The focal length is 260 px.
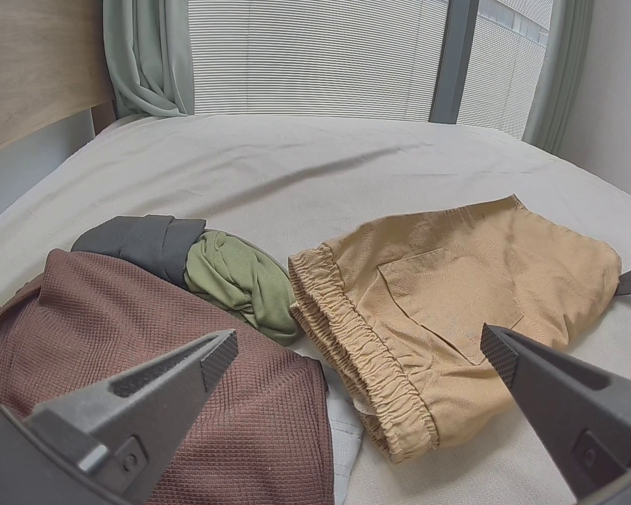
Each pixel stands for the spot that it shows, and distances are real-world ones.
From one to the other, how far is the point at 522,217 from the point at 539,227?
38 millimetres

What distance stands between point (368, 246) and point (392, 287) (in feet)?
0.141

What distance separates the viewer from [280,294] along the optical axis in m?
0.231

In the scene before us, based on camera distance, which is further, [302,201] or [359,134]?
[359,134]

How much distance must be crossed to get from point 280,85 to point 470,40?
1.020m

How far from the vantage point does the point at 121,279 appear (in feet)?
0.643

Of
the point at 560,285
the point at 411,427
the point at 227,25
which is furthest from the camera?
the point at 227,25

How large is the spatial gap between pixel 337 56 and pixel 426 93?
1.835 feet

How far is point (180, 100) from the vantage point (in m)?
0.868

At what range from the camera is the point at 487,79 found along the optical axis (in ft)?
3.567

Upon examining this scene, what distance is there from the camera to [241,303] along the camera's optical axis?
0.724ft

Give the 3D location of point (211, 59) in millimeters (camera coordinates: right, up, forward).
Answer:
(-451, 751, 856)

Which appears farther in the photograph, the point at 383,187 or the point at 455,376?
the point at 383,187

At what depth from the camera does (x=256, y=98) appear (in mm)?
1003

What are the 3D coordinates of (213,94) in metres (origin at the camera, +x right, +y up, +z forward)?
(-0.451, 0.640, 0.950)

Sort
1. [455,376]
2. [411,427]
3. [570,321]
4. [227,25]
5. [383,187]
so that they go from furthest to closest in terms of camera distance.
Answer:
[227,25] > [383,187] > [570,321] > [455,376] > [411,427]

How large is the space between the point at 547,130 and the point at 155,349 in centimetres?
215.0

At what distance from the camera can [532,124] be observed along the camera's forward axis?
1.220m

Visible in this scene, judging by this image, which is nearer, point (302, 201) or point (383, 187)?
point (302, 201)

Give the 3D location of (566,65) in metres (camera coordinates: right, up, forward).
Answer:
(1.620, 1.146, 0.926)

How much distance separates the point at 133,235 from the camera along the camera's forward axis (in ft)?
0.768

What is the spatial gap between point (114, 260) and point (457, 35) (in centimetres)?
158.8

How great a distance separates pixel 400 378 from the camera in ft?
0.499
